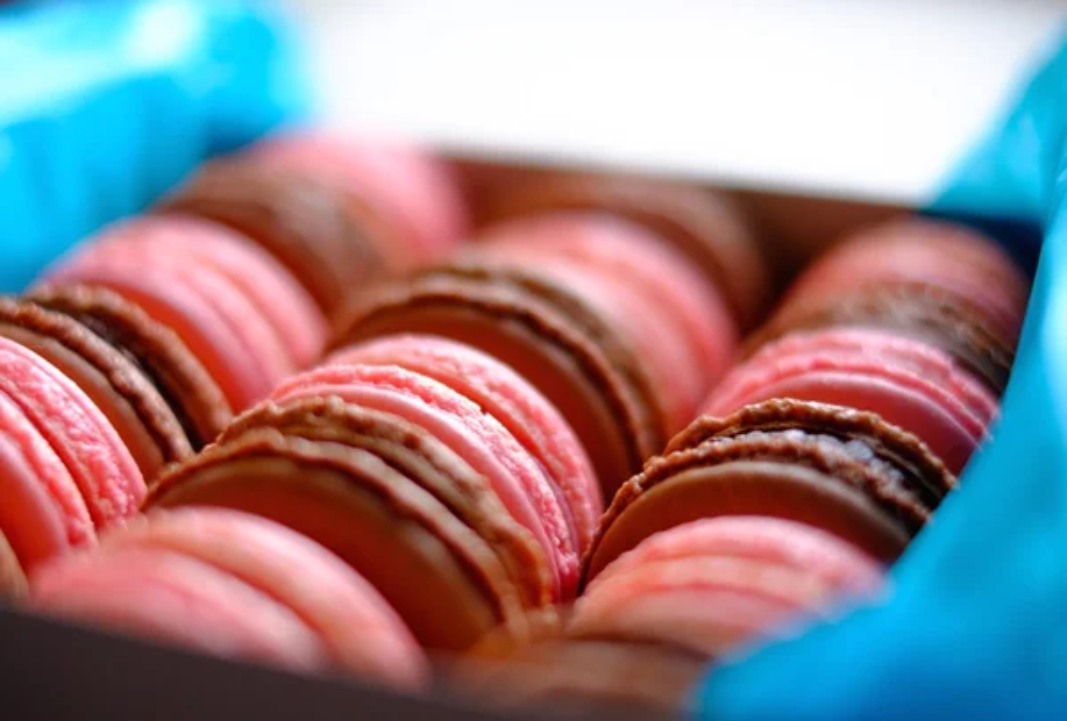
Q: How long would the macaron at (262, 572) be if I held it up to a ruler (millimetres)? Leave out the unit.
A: 42
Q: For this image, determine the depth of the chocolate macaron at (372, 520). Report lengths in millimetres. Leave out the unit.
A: 212
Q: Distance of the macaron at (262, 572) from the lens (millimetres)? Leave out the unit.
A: 201
